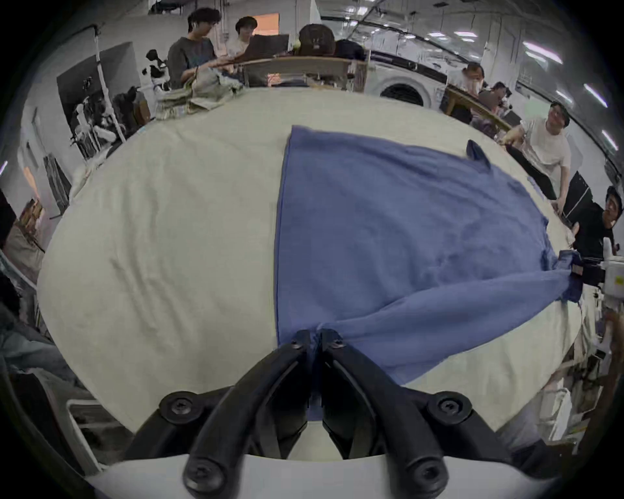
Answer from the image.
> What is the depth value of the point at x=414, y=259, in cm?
Around 16.1 centimetres
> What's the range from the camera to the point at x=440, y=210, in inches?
Around 7.8 inches
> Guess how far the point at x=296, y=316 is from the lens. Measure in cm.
Around 13.3 centimetres
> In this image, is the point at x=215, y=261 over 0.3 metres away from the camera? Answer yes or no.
No
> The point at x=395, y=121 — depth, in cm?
Around 38.2 centimetres
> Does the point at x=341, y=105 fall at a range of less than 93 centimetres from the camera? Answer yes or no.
Yes
